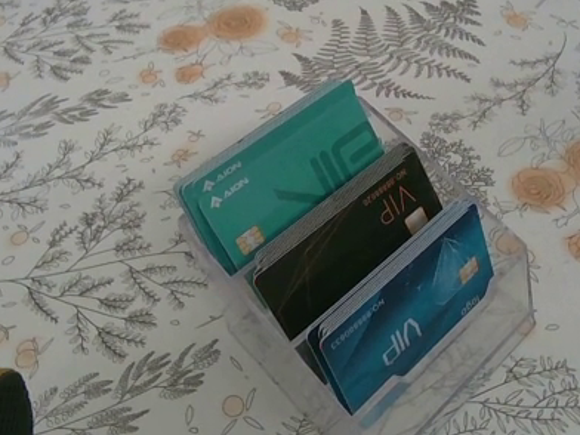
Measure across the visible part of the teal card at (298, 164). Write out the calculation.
Actual size ≈ 9.1 cm
Edge pixels: (197, 233), (368, 118)
Size in pixels = √((368 − 197)² + (233 − 118)²) = 206 px
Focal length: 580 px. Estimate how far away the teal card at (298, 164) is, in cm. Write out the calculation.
Depth = focal length × actual size ÷ size in pixels = 580 × 9.1 ÷ 206 = 25.6 cm
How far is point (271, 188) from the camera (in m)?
0.240
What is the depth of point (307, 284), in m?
0.226
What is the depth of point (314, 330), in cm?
21.1
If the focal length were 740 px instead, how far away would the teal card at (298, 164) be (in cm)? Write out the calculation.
Depth = focal length × actual size ÷ size in pixels = 740 × 9.1 ÷ 206 = 32.7 cm
